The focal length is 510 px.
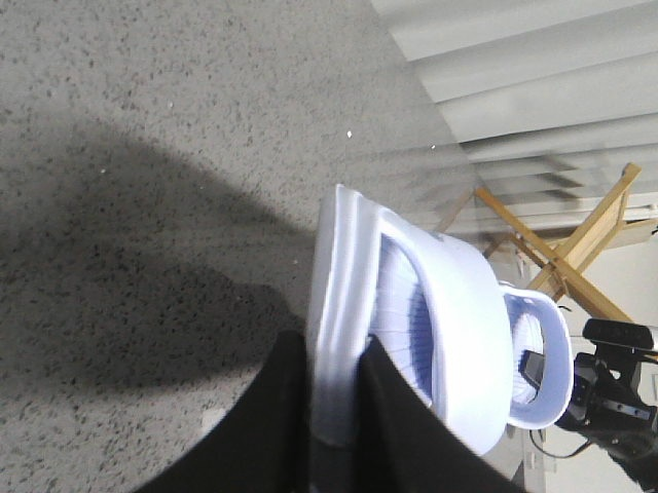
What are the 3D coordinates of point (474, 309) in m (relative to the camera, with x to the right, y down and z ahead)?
(0.041, 0.023, 0.143)

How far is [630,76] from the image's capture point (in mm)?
693

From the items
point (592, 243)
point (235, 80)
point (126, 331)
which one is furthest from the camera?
point (592, 243)

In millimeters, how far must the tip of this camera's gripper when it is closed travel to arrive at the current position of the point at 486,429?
56

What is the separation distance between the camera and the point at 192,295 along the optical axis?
0.24m

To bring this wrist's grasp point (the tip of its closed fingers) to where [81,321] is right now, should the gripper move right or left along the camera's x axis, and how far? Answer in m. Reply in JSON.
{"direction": "left", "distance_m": 0.092}

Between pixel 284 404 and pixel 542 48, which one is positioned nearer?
pixel 284 404

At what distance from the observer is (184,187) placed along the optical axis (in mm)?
245

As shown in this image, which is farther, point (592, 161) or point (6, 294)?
point (592, 161)

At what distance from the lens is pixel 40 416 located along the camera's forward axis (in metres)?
0.17

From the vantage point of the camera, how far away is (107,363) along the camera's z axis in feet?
0.65

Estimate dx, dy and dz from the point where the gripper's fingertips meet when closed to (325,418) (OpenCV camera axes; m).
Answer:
(0.000, 0.003, -0.022)

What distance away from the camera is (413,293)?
0.17 m

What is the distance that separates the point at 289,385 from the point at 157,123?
7.01 inches

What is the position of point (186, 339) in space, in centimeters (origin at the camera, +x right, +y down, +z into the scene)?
(-6.7, 5.3, 23.9)

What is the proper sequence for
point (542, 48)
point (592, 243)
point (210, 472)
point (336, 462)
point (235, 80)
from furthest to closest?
point (592, 243) → point (542, 48) → point (235, 80) → point (336, 462) → point (210, 472)

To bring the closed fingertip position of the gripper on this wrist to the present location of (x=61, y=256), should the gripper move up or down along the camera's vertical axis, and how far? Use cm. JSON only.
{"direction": "up", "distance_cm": 2.2}

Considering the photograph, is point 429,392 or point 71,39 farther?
point 71,39

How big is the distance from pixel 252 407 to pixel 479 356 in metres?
0.08

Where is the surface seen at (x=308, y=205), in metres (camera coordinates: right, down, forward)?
(-0.015, -0.014, 0.361)

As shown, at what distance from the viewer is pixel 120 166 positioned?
212 mm

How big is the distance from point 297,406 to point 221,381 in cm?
18.4

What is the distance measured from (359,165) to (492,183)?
2.343ft

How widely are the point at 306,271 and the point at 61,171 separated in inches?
7.49

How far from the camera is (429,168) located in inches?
26.75

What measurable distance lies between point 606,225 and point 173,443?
1.03m

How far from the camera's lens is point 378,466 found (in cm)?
8.0
